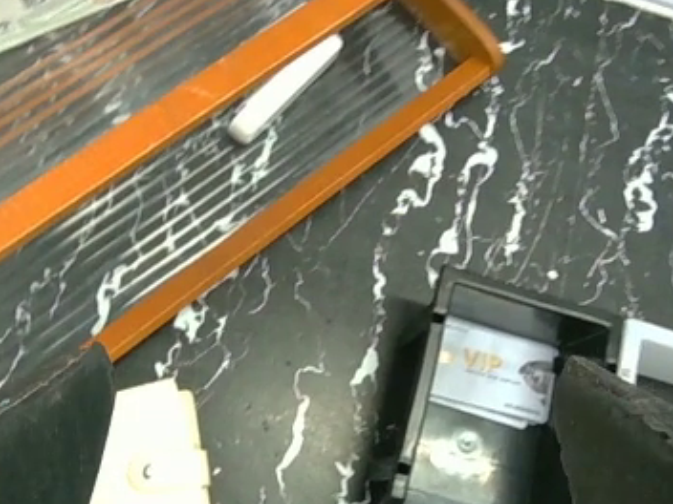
Input: would moving the wooden rack located at <220, 84> left put more distance between it and the gripper?
Output: Yes
Input: The grey credit card located at <494, 373> doesn't move. Which direction in the frame, up or down, does the wooden rack located at <220, 84> have to travel to reach it?
Output: Down
Input: Which lateral side of the grey credit card located at <494, 373>, as seen in the photo, are the fingertips on?
Output: Left
